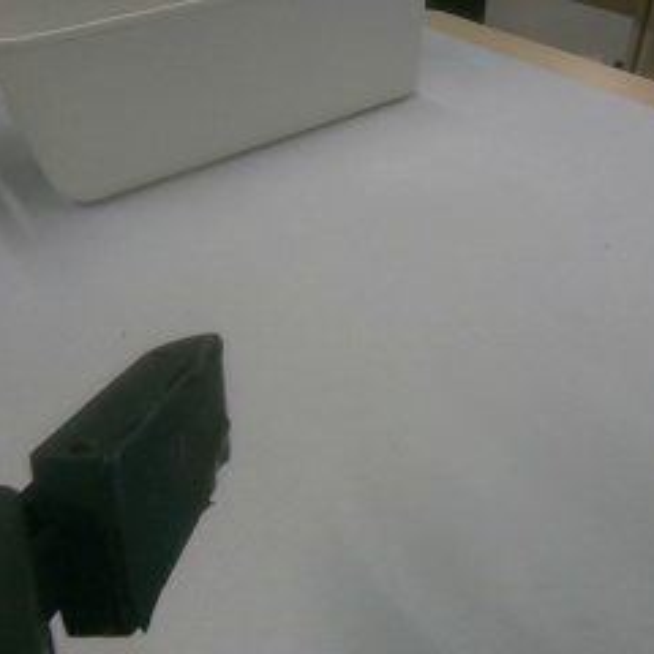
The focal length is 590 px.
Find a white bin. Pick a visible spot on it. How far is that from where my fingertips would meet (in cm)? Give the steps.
Where the fingertips would meet: at (443, 361), depth: about 11.2 cm
White bin: at (145, 85), depth: about 32.2 cm
Ahead = object depth - fingertip depth = 32.2 - 11.2 = 21.0 cm
Right of the fingertips: about -14.6 cm
Down from the fingertips: about -13.8 cm
Straight-line distance = sqrt(ahead^2 + right^2 + down^2) = sqrt(21.0^2 + (-14.6)^2 + (-13.8)^2) = 29.1 cm
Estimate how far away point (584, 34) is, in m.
1.942
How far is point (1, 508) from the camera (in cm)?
6.0
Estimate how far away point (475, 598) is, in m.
0.182
